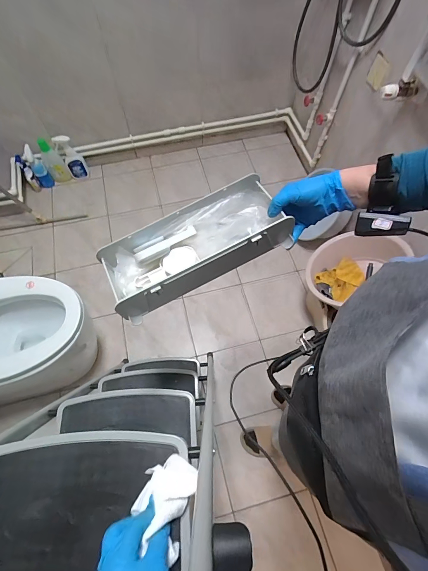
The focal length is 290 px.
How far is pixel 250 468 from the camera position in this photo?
113.5 centimetres

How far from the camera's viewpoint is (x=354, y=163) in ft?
4.711

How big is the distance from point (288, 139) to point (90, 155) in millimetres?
1113

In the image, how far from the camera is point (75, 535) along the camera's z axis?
35.4cm

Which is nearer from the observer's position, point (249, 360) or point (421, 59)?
point (421, 59)

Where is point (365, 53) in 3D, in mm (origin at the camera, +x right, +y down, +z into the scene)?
(550, -835, 1104)

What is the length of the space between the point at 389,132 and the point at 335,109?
27.0 centimetres

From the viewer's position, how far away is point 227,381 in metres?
1.251

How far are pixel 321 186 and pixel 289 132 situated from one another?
145.4 centimetres

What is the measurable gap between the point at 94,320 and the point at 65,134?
3.026ft

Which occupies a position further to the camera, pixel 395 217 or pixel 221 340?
pixel 221 340

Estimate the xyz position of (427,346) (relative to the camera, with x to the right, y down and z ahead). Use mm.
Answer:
(171, 49, 231)

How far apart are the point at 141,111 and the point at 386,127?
1094 mm

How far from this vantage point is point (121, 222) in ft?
5.003

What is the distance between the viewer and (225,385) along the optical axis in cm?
124.9

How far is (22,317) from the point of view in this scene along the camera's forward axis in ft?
3.673

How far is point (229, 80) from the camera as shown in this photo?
1.411m

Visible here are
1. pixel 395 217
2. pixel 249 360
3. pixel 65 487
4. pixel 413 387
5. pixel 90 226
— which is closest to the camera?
pixel 413 387

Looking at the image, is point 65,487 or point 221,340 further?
point 221,340

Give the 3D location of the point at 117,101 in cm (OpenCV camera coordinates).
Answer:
(-44.2, -84.1, 139.7)

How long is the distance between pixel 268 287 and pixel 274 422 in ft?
2.069

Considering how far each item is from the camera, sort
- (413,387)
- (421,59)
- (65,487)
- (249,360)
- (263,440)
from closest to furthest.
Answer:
(413,387)
(65,487)
(421,59)
(263,440)
(249,360)

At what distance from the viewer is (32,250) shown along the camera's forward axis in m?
1.501
